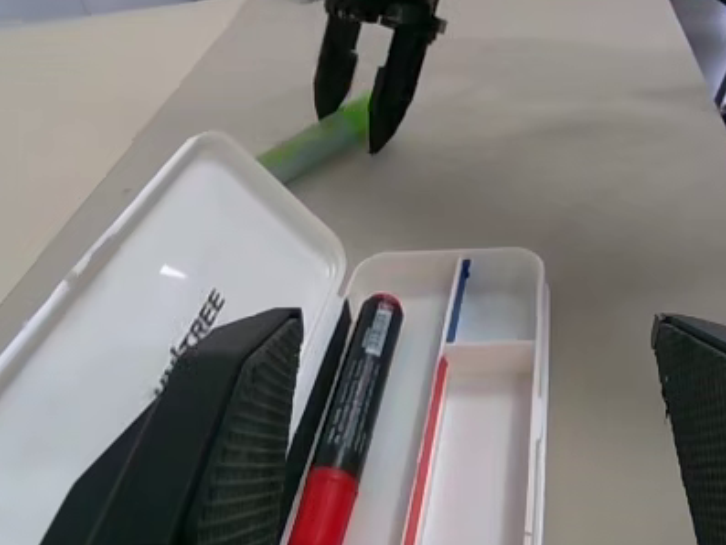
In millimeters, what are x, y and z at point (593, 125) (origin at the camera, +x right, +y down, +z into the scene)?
(132, -84, 405)

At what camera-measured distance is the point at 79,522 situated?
0.063 m

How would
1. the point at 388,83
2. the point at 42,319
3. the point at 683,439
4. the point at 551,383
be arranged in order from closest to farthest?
the point at 683,439 < the point at 42,319 < the point at 551,383 < the point at 388,83

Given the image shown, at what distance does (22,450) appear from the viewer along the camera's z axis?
164 mm

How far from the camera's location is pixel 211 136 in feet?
0.811

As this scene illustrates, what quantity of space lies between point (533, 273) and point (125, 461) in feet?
0.831

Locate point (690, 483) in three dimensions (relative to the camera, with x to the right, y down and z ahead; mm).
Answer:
(42, 27, 89)

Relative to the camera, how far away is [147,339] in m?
0.200

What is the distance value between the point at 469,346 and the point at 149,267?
4.64 inches

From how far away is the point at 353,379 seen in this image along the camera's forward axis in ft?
0.852

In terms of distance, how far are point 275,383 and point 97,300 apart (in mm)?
120

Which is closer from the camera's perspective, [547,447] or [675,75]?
[547,447]

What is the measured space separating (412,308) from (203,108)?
0.952ft

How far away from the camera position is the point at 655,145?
376 millimetres

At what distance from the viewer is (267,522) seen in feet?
0.269

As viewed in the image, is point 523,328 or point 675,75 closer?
point 523,328

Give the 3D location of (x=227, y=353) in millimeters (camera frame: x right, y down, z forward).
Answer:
(-14, 9, 79)

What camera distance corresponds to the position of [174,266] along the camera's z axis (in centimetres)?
21.7

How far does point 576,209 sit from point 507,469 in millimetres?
155

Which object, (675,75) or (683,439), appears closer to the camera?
(683,439)

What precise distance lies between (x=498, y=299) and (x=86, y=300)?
0.546ft

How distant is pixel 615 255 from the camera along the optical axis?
0.308 meters

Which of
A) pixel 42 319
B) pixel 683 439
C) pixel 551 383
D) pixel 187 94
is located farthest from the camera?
pixel 187 94
